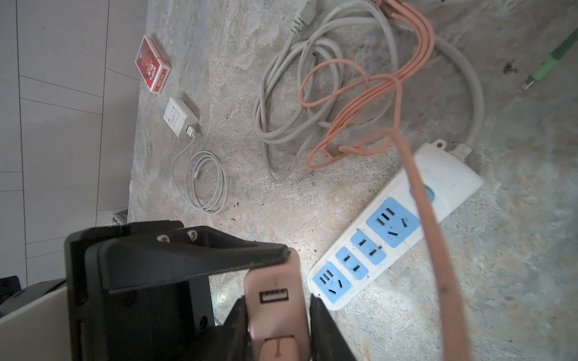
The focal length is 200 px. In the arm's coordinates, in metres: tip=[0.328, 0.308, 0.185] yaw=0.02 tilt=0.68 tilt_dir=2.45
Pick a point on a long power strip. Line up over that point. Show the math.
Long power strip: pixel (386, 231)
Going straight down, the gripper lands at: (281, 307)
Offset right in the image: about 0.033 m
Offset up in the image: about 0.010 m
Image right, in the arm's axes = (cos(yaw), sin(yaw)) = (cos(0.02), sin(0.02)) = (1.000, 0.020)
Image up, in the arm's axes = (-sin(yaw), cos(yaw)) = (-0.020, 1.000)
Move = offset right * image right + offset up * image up = 0.033 * (1.000, 0.020) + 0.010 * (-0.020, 1.000) = (0.033, 0.011) m
New position = tip + move = (0.328, 0.308) + (0.033, 0.011) = (0.361, 0.319) m
Length of the move = sqrt(0.033^2 + 0.011^2) = 0.035 m
Lined up already (within 0.02 m)? 0.035 >= 0.02, so no
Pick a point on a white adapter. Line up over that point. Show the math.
White adapter: pixel (181, 119)
Going straight down, the gripper lands at: (281, 307)
Offset right in the image: about -0.296 m
Offset up in the image: about 0.159 m
Image right, in the arm's axes = (cos(yaw), sin(yaw)) = (cos(0.02), sin(0.02)) = (1.000, 0.020)
Image up, in the arm's axes = (-sin(yaw), cos(yaw)) = (-0.020, 1.000)
Move = offset right * image right + offset up * image up = -0.296 * (1.000, 0.020) + 0.159 * (-0.020, 1.000) = (-0.299, 0.153) m
New position = tip + move = (0.328, 0.308) + (-0.299, 0.153) = (0.029, 0.461) m
Length of the move = sqrt((-0.299)^2 + 0.153^2) = 0.336 m
Lined up already (within 0.02 m)? 0.336 >= 0.02, so no
